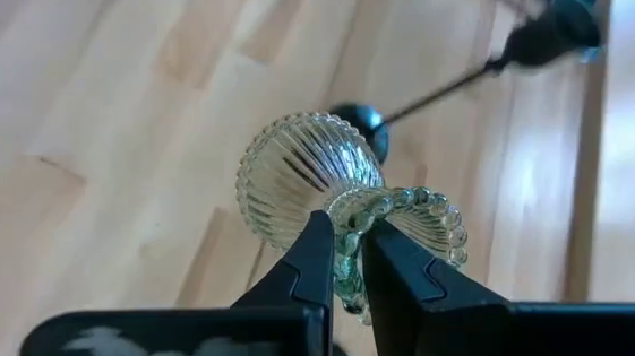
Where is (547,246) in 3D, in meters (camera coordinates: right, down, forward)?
(0.257, 0.077, 0.409)

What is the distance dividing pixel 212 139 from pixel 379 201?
21.6cm

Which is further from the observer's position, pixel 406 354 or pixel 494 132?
pixel 494 132

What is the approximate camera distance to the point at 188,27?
0.968ft

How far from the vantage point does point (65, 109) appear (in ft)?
0.831

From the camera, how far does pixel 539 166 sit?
0.424m

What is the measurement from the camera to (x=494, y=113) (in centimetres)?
41.0

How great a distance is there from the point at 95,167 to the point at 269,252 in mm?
140

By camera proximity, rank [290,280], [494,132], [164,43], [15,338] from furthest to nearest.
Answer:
[494,132], [164,43], [15,338], [290,280]

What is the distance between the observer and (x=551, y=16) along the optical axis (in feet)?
0.517

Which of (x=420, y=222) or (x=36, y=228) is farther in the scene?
(x=36, y=228)

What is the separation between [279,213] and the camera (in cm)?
14.4

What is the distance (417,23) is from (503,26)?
13.2 centimetres

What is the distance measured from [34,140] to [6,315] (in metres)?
0.111

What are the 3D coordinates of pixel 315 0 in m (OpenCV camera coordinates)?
(-0.002, -0.169, 0.345)

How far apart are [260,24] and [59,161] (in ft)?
0.625

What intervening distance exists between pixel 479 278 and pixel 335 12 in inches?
11.69

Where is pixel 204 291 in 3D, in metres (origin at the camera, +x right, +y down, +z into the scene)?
(-0.083, 0.083, 0.270)

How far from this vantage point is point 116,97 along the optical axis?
267 mm

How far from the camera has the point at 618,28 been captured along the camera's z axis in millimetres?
270

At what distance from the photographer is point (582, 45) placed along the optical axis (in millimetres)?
156

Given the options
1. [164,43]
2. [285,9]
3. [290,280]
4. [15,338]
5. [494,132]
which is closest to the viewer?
[290,280]

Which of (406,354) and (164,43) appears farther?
(164,43)
